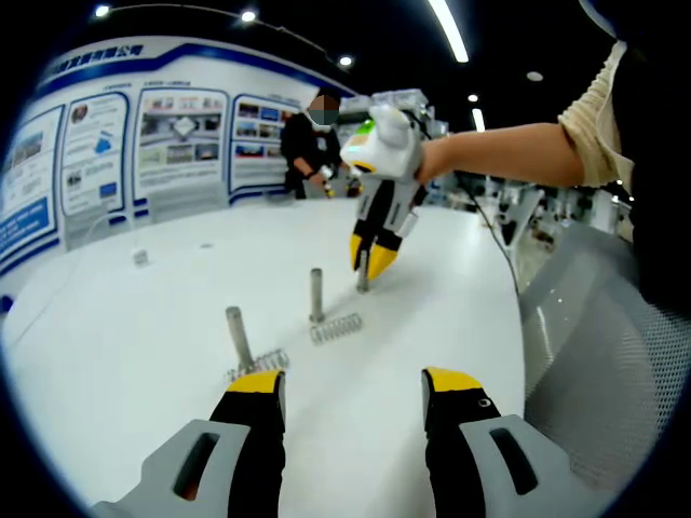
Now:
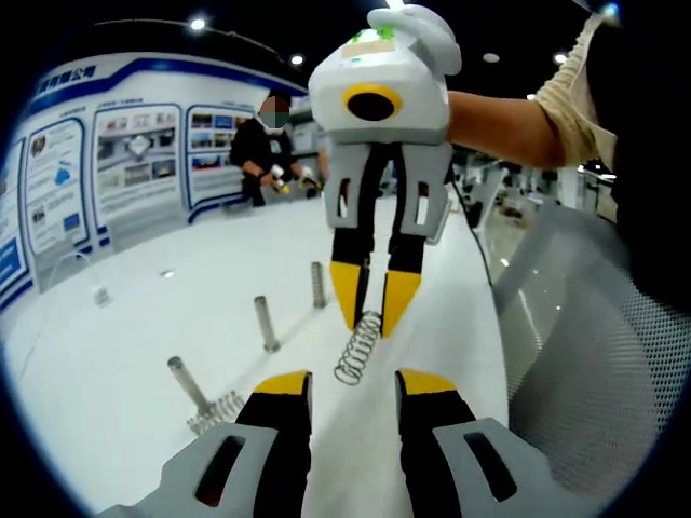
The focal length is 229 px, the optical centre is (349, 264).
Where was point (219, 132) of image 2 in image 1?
[265, 123]
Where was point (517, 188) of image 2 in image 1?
[552, 212]
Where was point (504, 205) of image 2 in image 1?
[538, 229]
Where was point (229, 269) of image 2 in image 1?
[274, 249]
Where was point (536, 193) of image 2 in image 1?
[569, 220]
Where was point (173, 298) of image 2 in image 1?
[216, 268]
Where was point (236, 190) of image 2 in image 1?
[279, 181]
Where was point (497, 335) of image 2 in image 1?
[519, 336]
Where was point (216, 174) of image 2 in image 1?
[259, 163]
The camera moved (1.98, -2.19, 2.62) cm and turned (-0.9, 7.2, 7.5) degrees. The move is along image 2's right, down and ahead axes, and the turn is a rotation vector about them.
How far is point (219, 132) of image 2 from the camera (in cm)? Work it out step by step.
In image 1: (265, 123)
Lens distortion: too large to triangulate
Depth ≈ 181.9 cm
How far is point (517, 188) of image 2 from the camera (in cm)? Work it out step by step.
In image 1: (552, 212)
Lens distortion: too large to triangulate
Depth ≈ 374.3 cm
